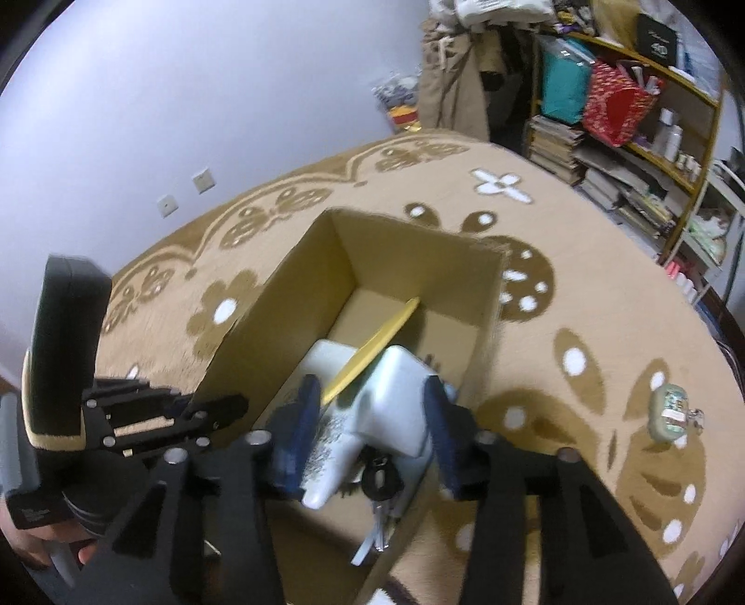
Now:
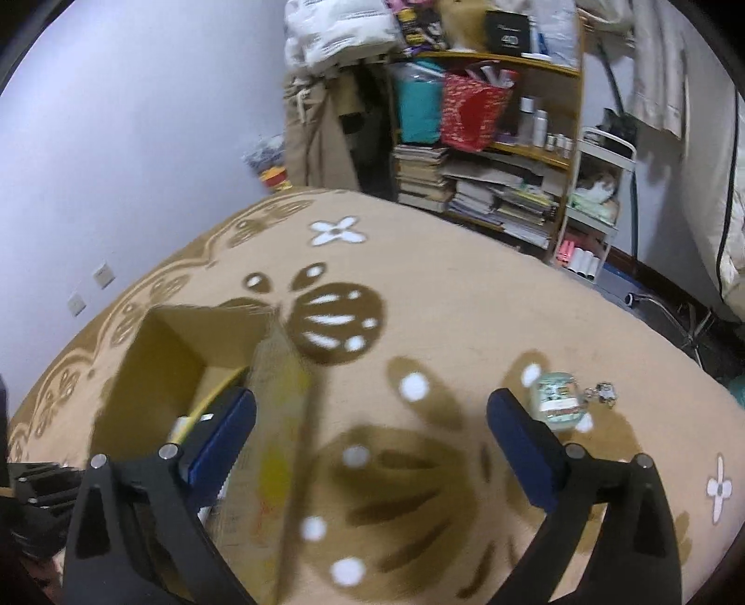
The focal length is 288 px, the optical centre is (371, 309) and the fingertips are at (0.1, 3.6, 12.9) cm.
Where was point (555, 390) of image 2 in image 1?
[675, 401]
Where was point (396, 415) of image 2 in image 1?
[555, 385]
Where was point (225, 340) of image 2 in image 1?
[396, 263]
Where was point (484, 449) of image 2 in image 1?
[613, 438]
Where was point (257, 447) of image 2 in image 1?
[465, 392]
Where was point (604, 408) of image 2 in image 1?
[695, 433]
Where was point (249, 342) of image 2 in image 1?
[440, 274]
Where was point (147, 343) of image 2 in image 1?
[314, 245]
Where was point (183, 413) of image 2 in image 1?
[323, 335]
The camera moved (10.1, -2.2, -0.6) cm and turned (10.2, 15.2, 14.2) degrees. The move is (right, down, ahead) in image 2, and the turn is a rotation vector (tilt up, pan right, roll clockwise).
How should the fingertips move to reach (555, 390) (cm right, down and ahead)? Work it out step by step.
Same point in image 1: (675, 401)
Lens distortion: too large to triangulate
Depth by eye ≈ 21.3 cm
Right of the camera ≈ 16.6 cm
Down from the camera ≈ 7.2 cm
Offset = (right, down, depth) − fingertips = (16.6, 7.2, 21.3) − (0.1, 3.6, 12.9) = (16.5, 3.6, 8.4) cm
Is that point where the fingertips would close? no
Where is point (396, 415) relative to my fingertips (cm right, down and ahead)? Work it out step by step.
Same point in image 1: (555, 385)
Lens distortion: too large to triangulate
Depth by eye ≈ 24.5 cm
Right of the camera ≈ 2.2 cm
Down from the camera ≈ 9.5 cm
Offset = (right, down, depth) − fingertips = (2.2, 9.5, 24.5) − (0.1, 3.6, 12.9) = (2.1, 5.9, 11.6) cm
Is that point where the fingertips would close? no
